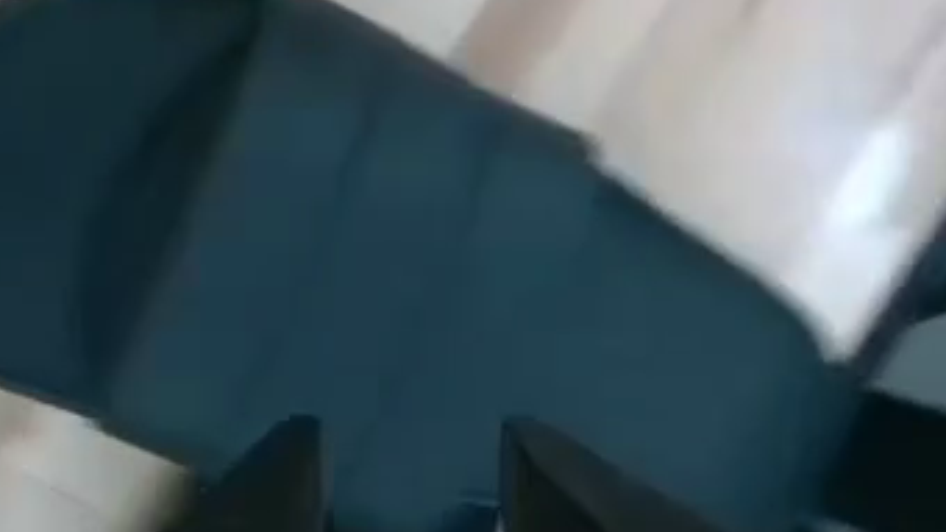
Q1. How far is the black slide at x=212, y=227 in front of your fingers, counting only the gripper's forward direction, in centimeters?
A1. 5.3 centimeters

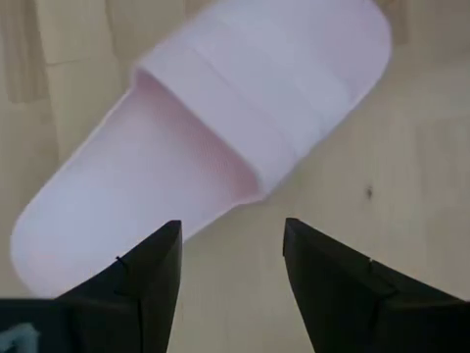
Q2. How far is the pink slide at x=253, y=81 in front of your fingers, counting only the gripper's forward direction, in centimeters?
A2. 6.9 centimeters

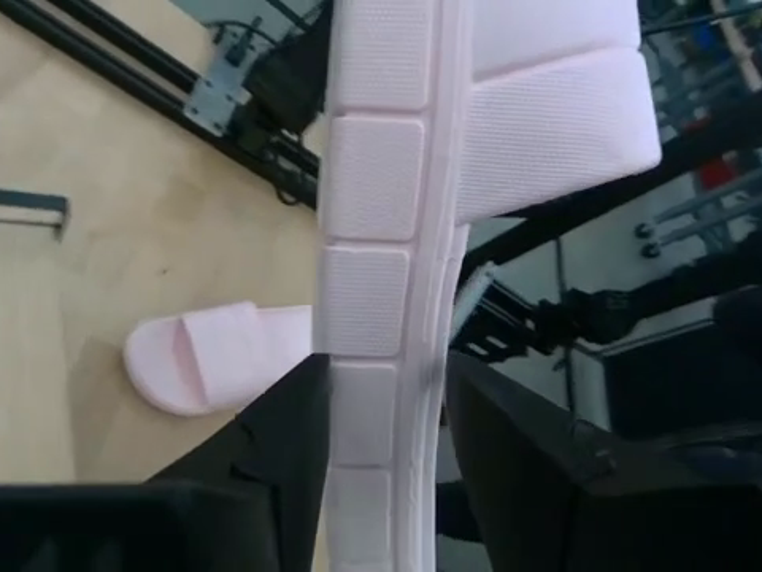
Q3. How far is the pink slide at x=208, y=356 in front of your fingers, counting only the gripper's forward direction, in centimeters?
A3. 32.1 centimeters

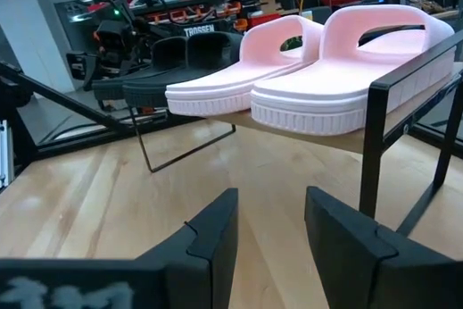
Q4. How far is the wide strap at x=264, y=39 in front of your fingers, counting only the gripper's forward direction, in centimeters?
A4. 24.1 centimeters

